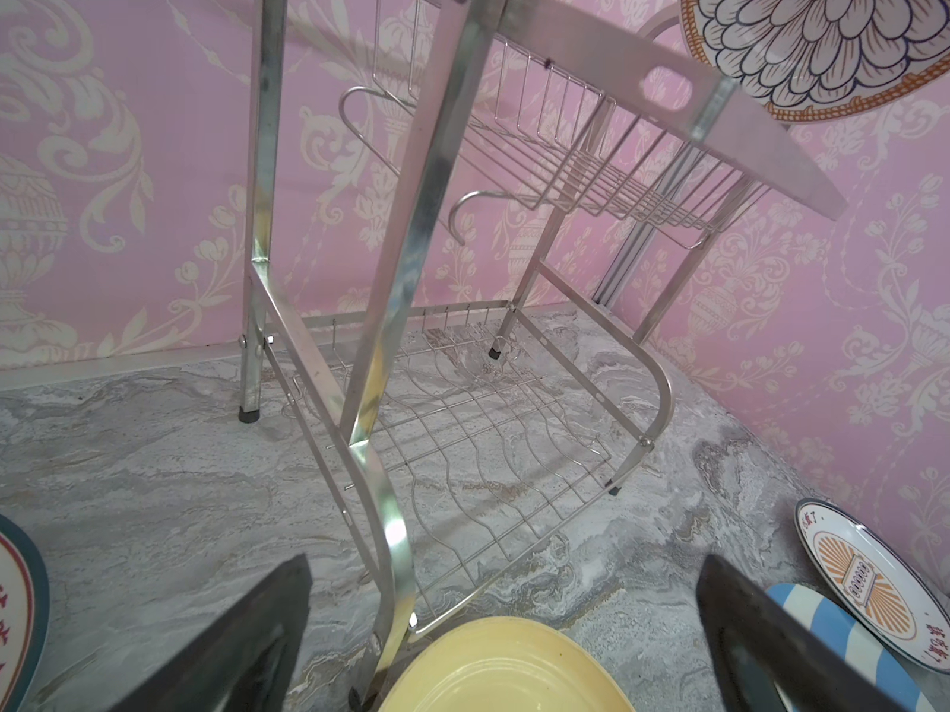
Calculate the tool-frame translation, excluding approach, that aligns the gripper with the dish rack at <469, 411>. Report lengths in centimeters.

left: 4.0 cm, then down: 18.7 cm

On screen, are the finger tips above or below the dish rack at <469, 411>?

below

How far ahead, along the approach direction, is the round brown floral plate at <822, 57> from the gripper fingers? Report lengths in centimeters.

26.5 cm

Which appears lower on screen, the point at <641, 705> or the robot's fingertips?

the point at <641, 705>

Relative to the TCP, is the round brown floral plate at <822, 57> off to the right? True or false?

true

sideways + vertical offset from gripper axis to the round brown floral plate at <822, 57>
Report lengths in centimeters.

right: 21.8 cm, then up: 13.2 cm

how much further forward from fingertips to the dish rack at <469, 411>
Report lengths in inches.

13.0 in

